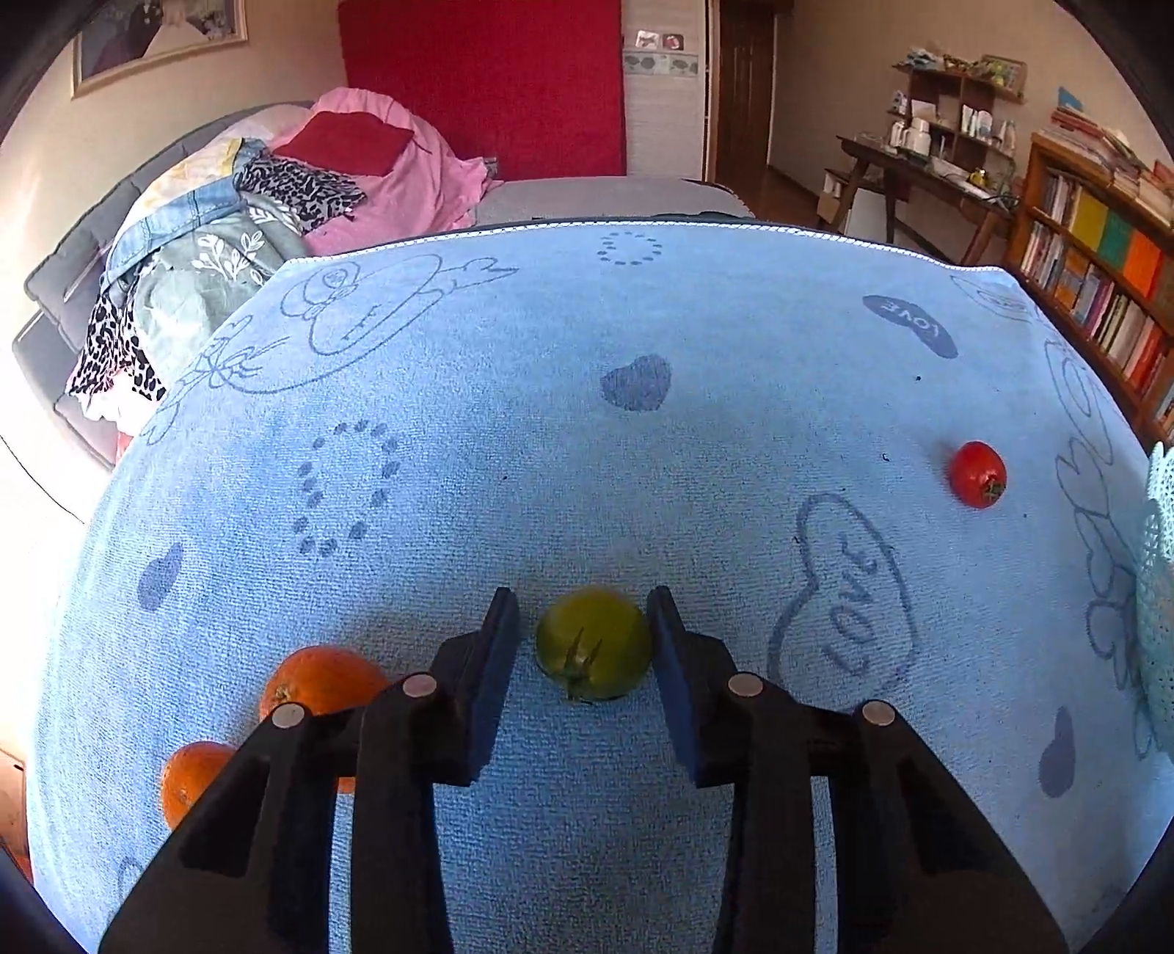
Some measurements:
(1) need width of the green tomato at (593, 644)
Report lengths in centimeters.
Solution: Just about 2.9 cm.
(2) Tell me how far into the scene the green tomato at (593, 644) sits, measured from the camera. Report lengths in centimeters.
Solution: The green tomato at (593, 644) sits about 10.1 cm away.
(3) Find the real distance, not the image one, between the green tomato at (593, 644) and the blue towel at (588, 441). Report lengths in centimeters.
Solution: Roughly 8.8 cm.
